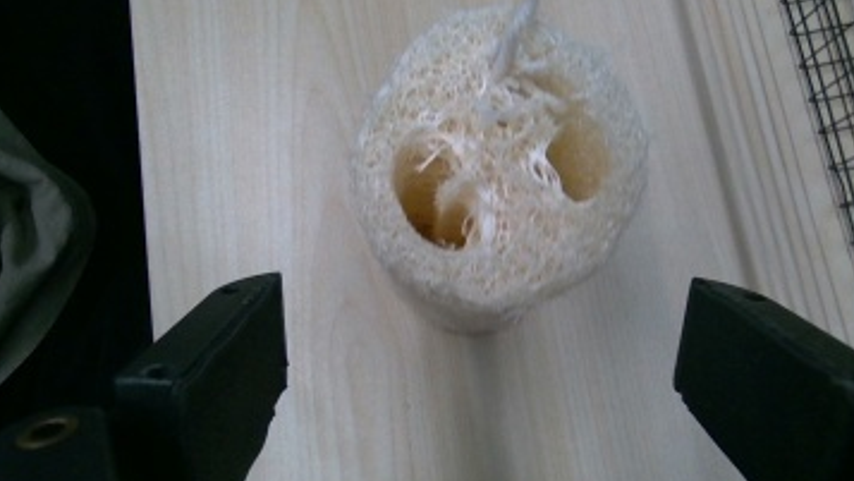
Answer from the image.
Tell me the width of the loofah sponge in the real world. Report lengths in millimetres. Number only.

59

